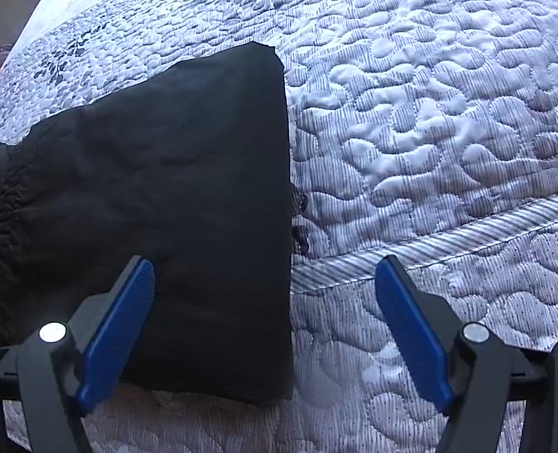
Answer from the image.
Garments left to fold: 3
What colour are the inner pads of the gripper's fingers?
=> The inner pads of the gripper's fingers are blue.
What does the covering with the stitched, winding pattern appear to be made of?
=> Quilted fabric
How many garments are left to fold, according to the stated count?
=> 3 garments
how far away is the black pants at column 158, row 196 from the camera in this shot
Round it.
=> It's roughly 0.19 m from the lens.
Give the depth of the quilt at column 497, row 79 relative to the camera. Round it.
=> About 0.18 m.
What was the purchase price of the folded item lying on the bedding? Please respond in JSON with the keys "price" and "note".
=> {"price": null, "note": "The purchase price cannot be determined from the photo."}
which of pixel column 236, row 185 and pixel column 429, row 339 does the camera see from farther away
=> That's pixel column 236, row 185.
